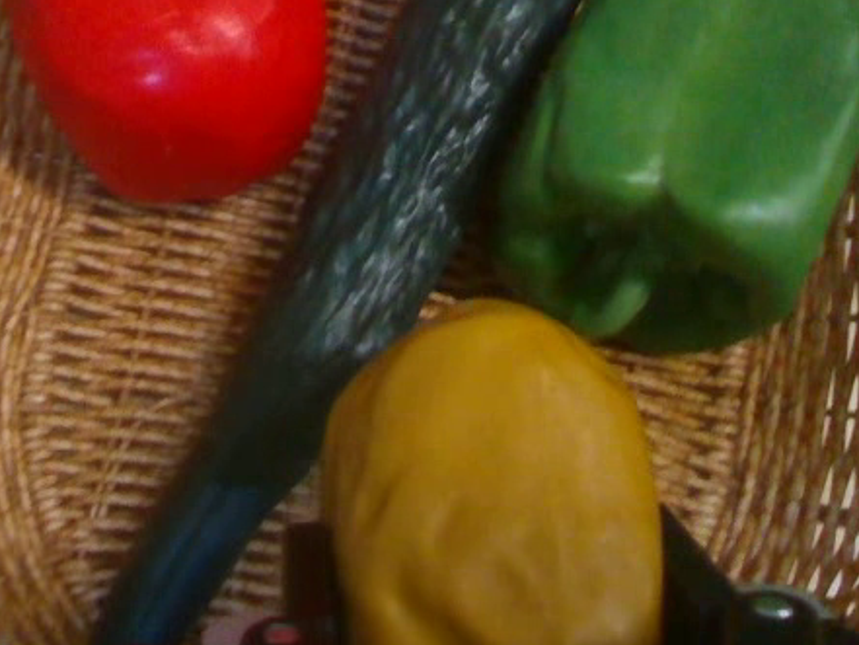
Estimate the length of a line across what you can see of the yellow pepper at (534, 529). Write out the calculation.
Physical size ≈ 4.5 cm
Edge pixels: (332, 538), (661, 524)
Size in pixels = √((661 - 332)² + (538 - 524)²) = 329 px
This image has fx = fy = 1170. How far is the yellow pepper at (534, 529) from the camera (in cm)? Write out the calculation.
Distance = focal length × physical size / size in pixels = 1170 × 4.5 / 329 = 16.0 cm
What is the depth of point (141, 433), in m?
0.283
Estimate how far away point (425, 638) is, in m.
0.158
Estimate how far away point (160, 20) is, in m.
0.241
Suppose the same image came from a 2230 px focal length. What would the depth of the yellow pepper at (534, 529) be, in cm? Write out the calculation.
Distance = focal length × physical size / size in pixels = 2230 × 4.5 / 329 = 30.5 cm
